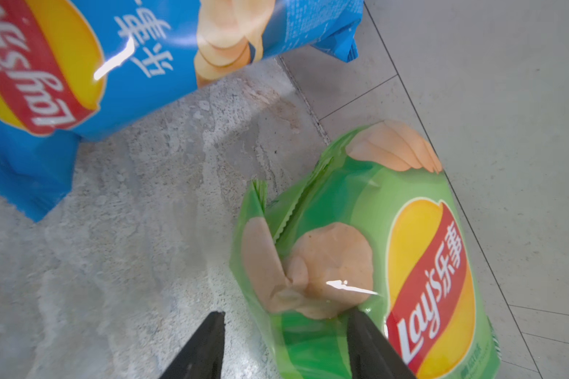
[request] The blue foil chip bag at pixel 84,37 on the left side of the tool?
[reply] Yes
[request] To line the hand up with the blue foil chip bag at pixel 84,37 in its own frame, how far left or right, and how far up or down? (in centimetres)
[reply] It's 5.7 centimetres left and 9.1 centimetres up.
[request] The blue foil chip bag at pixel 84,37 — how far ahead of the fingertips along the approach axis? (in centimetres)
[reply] Roughly 1.4 centimetres ahead of the tips.
